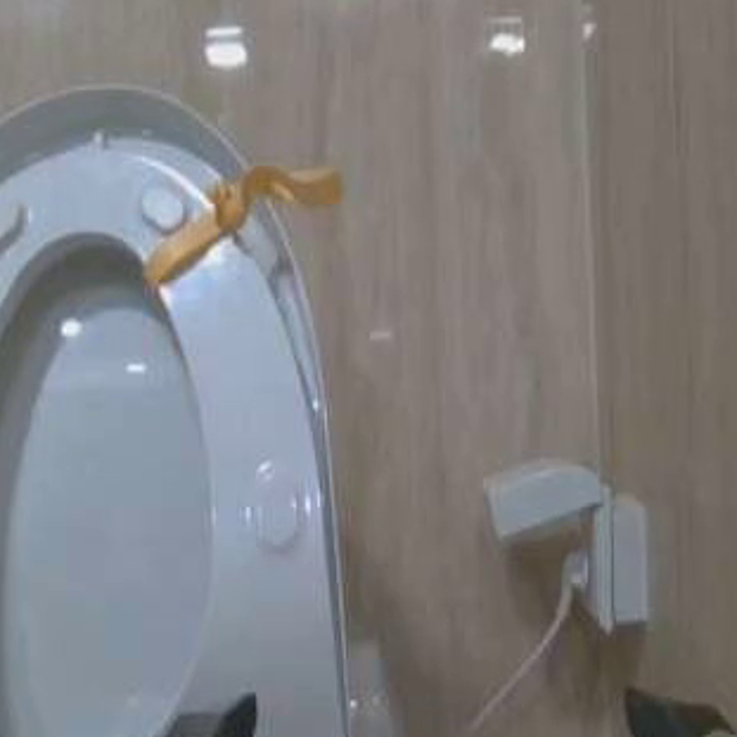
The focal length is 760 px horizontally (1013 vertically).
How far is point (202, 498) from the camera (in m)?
0.592
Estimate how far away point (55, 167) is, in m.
0.602
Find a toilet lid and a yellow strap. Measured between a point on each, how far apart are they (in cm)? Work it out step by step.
Toilet lid: pixel (67, 486), depth ≈ 59.6 cm
Yellow strap: pixel (309, 186), depth ≈ 58.4 cm
Difference in the image plane ≈ 25.9 cm
Depth difference = 59.6 − 58.4 = 1.2 cm
Total distance = √(difference in the image plane² + depth difference²) = √(25.9² + 1.2²) = 25.9 cm
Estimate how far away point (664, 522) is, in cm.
73.6
